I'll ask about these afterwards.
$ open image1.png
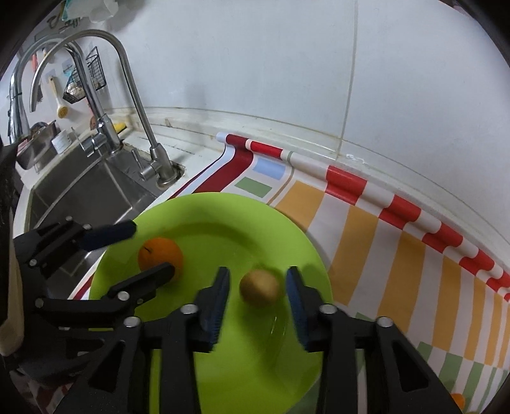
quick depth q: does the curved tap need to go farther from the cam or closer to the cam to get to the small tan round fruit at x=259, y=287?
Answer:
closer
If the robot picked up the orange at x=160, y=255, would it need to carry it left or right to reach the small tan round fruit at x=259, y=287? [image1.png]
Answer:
right
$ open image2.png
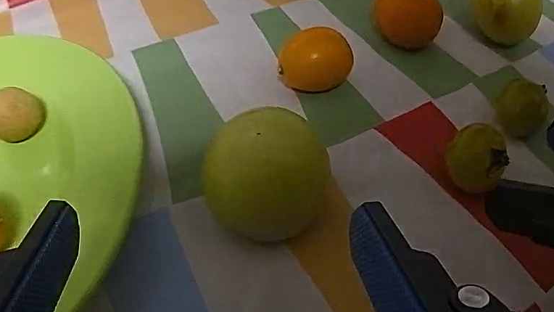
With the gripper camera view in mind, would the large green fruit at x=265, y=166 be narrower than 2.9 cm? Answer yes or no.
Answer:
no
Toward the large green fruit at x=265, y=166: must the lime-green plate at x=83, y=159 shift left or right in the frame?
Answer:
right
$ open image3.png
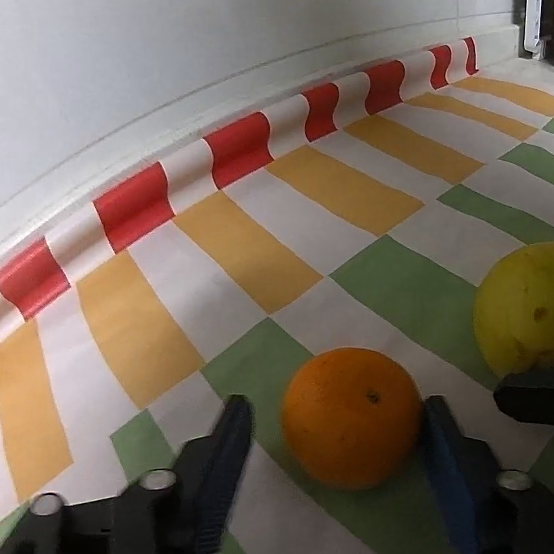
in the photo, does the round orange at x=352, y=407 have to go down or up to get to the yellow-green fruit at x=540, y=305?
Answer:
up
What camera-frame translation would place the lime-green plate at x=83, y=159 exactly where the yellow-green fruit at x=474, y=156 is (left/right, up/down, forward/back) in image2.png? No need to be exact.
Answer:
right by 16 cm, up by 0 cm, back by 4 cm
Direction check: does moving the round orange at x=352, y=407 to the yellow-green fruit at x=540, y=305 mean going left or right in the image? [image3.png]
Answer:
right
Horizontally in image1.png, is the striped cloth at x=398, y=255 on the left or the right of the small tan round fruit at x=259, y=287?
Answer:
right
